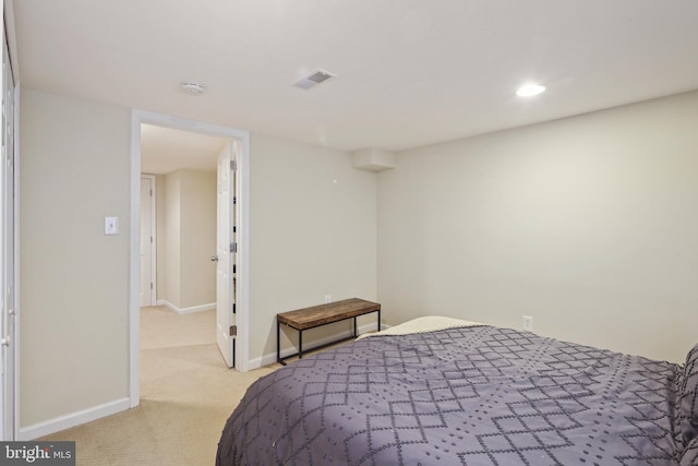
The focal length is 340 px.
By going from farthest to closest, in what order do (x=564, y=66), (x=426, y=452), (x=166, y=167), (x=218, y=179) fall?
1. (x=166, y=167)
2. (x=218, y=179)
3. (x=564, y=66)
4. (x=426, y=452)

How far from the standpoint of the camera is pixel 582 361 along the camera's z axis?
1.76 m

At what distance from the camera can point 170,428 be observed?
2.25 meters

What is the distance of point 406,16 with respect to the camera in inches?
54.9

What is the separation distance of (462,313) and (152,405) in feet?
9.09

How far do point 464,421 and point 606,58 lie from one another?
188 centimetres

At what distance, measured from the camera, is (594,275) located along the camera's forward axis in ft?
8.50

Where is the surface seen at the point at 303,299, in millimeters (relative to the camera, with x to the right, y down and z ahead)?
(-469, 690, 3541)

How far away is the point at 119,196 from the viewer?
7.95ft

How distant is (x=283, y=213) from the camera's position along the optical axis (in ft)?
11.0

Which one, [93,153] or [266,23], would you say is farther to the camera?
[93,153]

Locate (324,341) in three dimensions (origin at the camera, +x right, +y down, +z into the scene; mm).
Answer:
(-268, 1181, 3736)

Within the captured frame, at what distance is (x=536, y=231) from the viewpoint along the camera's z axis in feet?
9.50

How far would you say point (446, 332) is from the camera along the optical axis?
89.4 inches

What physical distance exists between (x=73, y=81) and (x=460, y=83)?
7.47 ft

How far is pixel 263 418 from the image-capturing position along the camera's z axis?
1.45 metres

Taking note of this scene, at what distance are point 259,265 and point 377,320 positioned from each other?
1608 millimetres

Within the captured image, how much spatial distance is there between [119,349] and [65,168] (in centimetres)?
129

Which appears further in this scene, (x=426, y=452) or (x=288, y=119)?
(x=288, y=119)

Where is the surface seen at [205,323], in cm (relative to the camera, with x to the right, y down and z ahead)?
(-195, 123, 464)

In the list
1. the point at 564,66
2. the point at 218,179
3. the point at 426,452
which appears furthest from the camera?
the point at 218,179

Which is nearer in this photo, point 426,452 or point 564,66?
point 426,452

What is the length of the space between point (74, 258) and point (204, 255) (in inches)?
122
